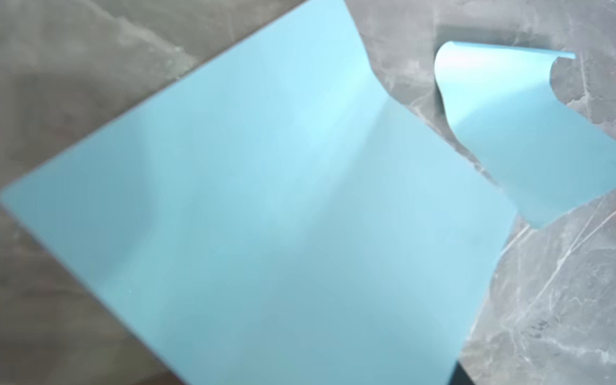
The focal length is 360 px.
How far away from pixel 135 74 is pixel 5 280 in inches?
1.74

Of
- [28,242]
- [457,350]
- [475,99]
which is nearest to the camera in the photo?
[28,242]

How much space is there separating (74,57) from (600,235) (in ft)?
0.851

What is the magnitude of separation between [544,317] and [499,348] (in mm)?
40

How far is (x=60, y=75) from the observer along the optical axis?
0.246 ft

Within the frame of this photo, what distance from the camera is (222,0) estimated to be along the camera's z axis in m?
0.085

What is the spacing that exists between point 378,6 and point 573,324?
20.6 cm

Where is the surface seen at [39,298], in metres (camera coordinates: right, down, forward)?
(-0.052, 0.019, 0.080)

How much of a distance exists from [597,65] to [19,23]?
23.3 cm

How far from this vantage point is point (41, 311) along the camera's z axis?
8.1 centimetres

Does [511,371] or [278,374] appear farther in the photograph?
[511,371]

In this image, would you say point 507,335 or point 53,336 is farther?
point 507,335

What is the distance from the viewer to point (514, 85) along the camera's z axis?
0.438 feet

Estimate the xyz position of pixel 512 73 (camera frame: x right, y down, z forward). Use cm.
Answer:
(8.2, -4.5, 13.2)

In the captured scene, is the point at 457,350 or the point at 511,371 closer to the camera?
the point at 457,350

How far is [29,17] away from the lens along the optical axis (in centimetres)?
7.1

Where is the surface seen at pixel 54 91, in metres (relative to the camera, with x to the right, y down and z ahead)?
(-0.048, -0.019, 0.075)

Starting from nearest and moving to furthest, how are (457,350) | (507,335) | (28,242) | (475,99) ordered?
(28,242), (457,350), (475,99), (507,335)

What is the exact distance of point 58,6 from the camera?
0.239 ft

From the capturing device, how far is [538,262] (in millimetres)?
169

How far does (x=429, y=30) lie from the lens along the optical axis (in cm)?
11.5

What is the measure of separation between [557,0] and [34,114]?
0.193 m

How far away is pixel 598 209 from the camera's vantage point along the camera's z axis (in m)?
0.194
